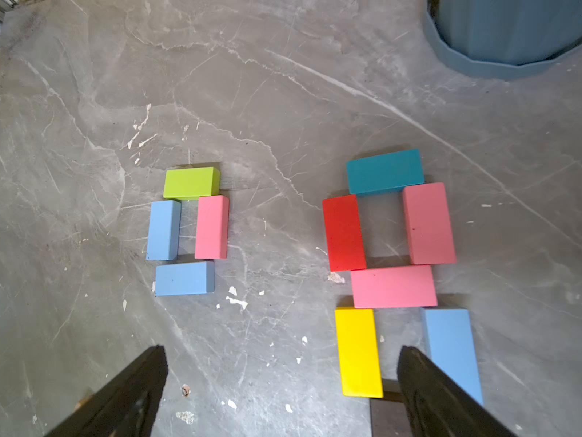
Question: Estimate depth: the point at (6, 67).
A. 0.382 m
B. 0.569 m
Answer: A

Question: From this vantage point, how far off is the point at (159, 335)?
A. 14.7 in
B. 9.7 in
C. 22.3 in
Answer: B

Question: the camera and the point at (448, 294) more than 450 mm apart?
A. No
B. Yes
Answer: A

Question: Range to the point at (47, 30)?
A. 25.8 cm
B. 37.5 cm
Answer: B

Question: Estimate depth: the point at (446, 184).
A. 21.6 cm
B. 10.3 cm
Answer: A

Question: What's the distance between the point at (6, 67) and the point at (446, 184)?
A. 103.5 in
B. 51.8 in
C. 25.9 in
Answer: C

